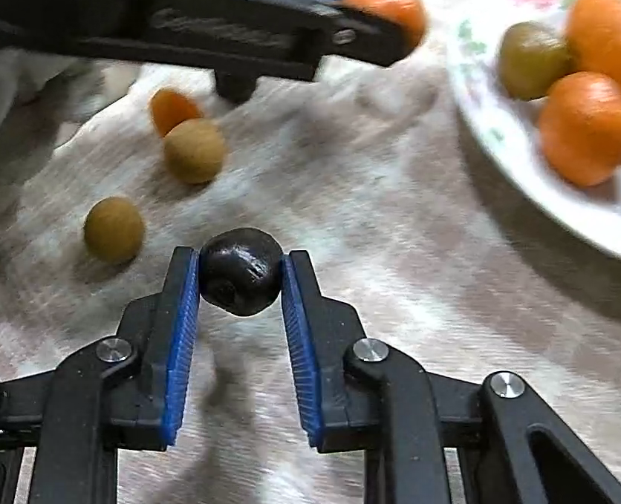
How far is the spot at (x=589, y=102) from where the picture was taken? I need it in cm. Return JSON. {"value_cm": 13}
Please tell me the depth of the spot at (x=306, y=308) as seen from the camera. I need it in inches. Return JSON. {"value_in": 4}
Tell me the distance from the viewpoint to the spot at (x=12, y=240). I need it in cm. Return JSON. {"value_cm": 19}
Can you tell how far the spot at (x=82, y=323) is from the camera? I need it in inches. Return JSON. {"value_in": 6}
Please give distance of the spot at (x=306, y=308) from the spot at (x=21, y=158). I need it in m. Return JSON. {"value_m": 0.10}
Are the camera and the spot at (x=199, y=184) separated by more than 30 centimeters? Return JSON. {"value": false}
